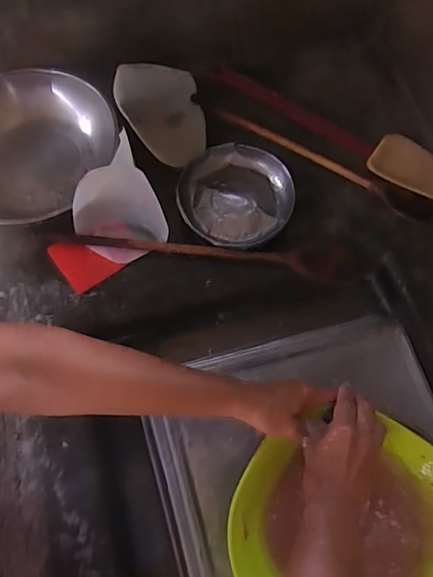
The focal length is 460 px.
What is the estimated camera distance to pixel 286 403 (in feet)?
1.526

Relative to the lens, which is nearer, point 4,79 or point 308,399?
point 308,399

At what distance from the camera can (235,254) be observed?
60.9 cm

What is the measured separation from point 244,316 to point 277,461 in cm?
22.2

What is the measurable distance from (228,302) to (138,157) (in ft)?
0.765

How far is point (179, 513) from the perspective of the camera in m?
0.524

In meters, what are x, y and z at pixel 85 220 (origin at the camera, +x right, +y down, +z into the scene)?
(-0.172, -0.090, 0.601)

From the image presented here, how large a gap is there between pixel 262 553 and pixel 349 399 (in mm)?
175

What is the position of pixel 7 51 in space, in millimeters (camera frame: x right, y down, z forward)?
(-284, -322, 624)

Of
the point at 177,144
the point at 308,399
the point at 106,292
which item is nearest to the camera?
the point at 308,399

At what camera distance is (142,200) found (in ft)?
1.924

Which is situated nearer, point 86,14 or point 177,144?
point 86,14

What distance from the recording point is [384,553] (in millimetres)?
468

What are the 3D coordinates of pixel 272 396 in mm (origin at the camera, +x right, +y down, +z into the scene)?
(57, 109, 461)

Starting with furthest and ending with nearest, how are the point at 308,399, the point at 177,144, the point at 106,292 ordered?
the point at 177,144
the point at 106,292
the point at 308,399

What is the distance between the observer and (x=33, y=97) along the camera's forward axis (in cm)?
65.1

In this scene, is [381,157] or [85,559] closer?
[85,559]

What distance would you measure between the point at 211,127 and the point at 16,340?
491mm

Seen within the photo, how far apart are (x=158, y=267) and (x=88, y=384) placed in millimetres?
259

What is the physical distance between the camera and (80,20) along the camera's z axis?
61.8 cm

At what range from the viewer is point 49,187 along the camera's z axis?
66.0 centimetres

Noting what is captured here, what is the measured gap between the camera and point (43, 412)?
1.250 ft

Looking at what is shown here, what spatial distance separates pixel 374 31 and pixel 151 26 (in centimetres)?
34.8
